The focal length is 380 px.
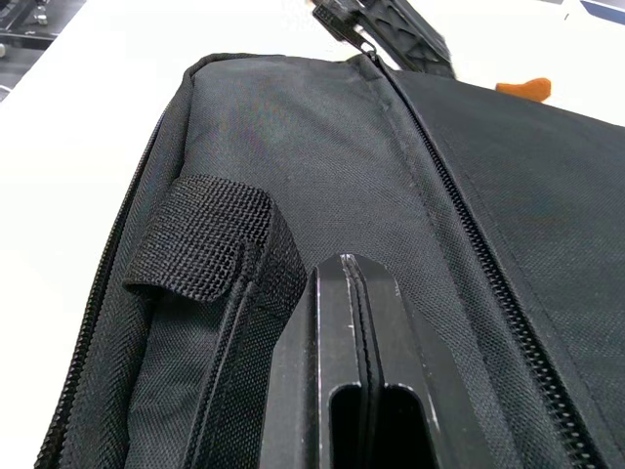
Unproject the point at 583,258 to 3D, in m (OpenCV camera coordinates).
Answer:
(0.078, 0.007, 0.109)

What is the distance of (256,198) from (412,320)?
53mm

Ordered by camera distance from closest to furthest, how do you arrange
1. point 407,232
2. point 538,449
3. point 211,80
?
1. point 538,449
2. point 407,232
3. point 211,80

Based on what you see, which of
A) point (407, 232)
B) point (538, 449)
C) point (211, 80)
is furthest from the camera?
point (211, 80)

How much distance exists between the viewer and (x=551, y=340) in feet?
0.276

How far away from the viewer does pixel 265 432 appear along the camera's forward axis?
53mm

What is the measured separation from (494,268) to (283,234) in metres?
0.053

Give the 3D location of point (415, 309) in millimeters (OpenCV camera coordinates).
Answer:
(19, 13, 69)

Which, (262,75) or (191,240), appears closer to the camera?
(191,240)

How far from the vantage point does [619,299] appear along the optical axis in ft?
0.332

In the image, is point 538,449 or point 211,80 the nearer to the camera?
point 538,449

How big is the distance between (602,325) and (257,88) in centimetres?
13.7

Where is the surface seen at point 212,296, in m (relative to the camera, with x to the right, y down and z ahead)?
(-0.021, 0.013, 0.082)

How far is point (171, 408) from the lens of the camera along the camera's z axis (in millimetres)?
77

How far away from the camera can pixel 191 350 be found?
8.5 cm

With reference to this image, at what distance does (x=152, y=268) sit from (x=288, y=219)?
1.61 inches

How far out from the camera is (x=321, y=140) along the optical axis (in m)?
0.132

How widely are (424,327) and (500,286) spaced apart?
0.036 m

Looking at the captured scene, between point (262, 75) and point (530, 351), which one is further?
point (262, 75)

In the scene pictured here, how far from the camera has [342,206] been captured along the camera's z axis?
0.375 ft

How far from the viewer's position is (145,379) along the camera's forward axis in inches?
3.24

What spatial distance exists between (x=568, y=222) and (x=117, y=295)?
130mm

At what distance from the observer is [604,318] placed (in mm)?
96
